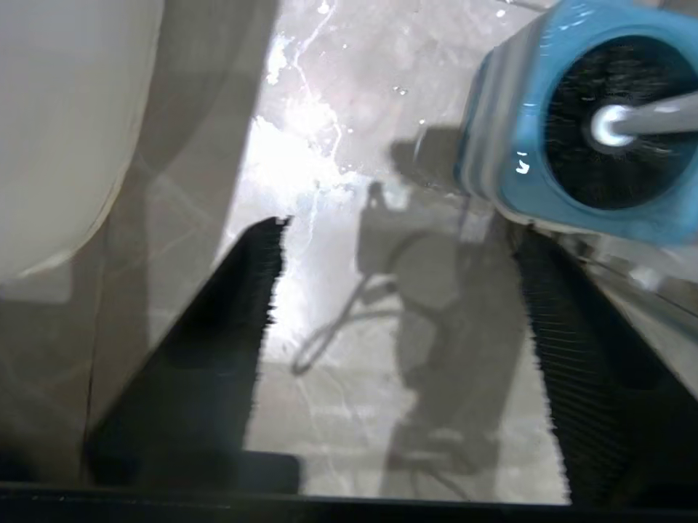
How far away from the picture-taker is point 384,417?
43.3cm

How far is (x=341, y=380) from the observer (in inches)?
16.76

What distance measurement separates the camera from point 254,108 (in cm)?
35.5

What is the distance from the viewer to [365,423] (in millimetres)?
434

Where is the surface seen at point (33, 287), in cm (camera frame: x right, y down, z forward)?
(-27.4, 2.2, 40.5)

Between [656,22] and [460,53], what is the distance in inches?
7.22

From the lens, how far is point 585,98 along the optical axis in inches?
8.17

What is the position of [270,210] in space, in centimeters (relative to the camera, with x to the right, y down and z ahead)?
(-6.4, -4.2, 37.9)

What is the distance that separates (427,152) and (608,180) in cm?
17.6

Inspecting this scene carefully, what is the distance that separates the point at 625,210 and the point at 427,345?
23.5cm

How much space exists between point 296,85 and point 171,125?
0.330 feet

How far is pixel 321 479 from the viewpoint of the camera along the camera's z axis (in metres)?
0.45

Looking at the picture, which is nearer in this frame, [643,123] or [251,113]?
[643,123]

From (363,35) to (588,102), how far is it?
193 mm

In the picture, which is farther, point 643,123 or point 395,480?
point 395,480

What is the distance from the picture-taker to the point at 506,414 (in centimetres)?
43.5

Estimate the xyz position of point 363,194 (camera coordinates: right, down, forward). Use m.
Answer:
(0.011, -0.055, 0.381)

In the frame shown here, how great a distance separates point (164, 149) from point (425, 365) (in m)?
0.29

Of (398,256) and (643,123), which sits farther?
(398,256)

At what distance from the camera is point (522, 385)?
42.8cm

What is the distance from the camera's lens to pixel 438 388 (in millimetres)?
428
